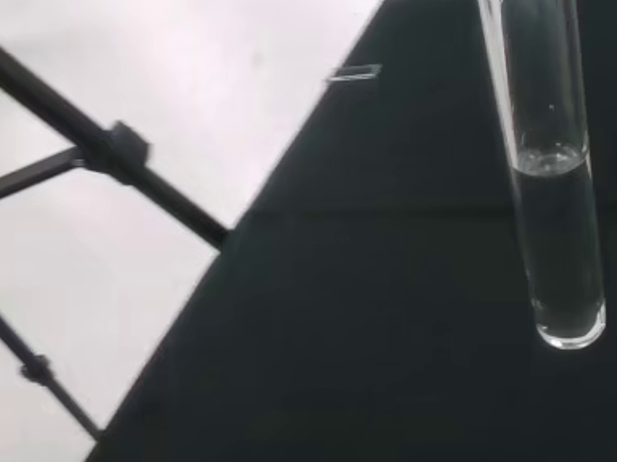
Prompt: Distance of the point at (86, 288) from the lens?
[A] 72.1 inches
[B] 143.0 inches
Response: [A]

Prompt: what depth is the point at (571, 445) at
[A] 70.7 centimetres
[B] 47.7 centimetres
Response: [B]

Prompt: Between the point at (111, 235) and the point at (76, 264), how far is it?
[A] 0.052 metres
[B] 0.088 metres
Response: [B]

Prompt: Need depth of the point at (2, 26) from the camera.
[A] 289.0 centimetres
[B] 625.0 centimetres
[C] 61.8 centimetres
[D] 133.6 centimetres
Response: [A]

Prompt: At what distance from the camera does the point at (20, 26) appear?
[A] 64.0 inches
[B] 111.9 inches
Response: [B]

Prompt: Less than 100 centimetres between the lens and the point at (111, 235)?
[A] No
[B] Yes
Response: [A]

